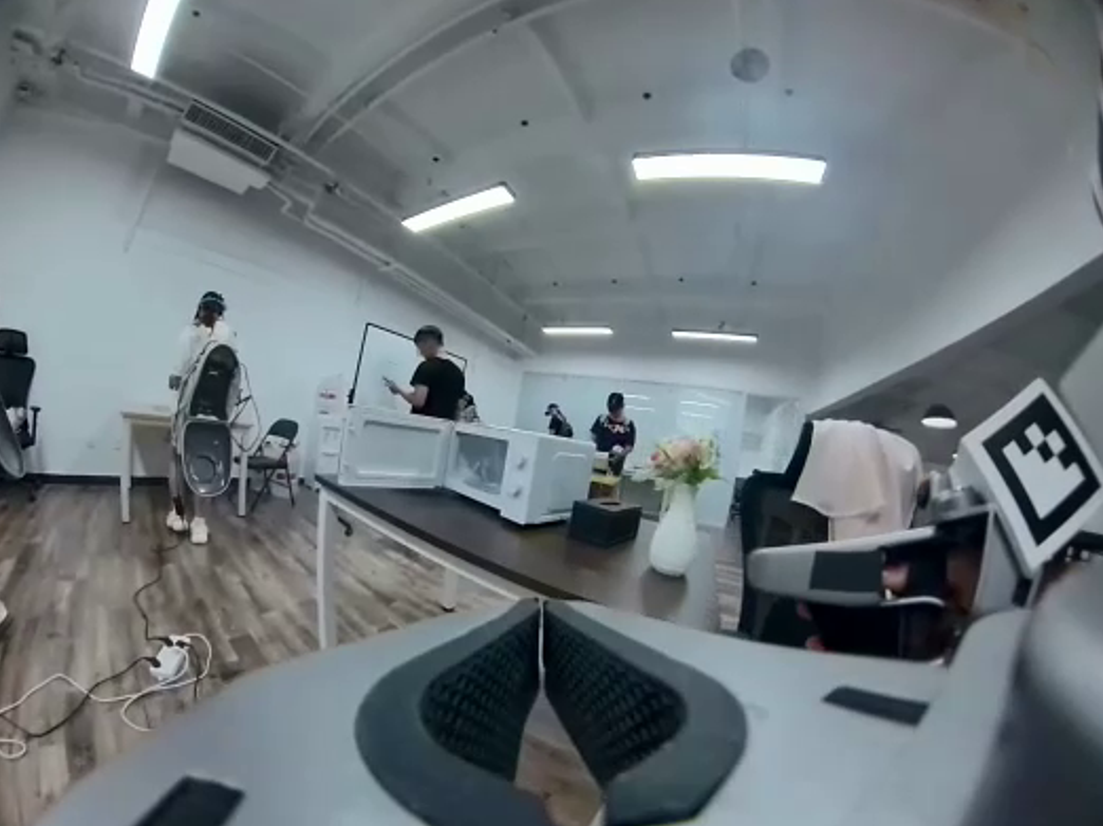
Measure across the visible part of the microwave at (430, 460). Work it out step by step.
Real size: about 78.7 cm
Opposite edges: (343, 445), (589, 489)
Apparent size = sqrt((589 - 343)^2 + (489 - 445)^2) = 250 px
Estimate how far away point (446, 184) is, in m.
3.118
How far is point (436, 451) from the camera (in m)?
1.094
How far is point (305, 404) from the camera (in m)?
3.221
